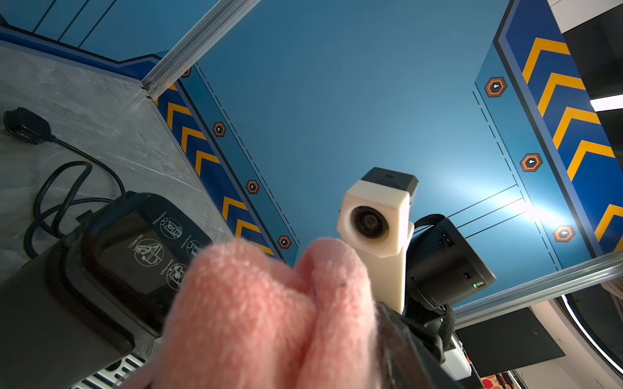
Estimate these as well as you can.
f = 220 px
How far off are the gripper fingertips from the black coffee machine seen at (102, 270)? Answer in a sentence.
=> Measured from the fingertips, the black coffee machine seen at (102, 270) is 16.5cm away.
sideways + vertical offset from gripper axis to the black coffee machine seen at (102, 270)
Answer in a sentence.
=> Aligning the claw with the black coffee machine seen at (102, 270) in the end effector's frame takes 15.1cm to the left and 3.4cm down.
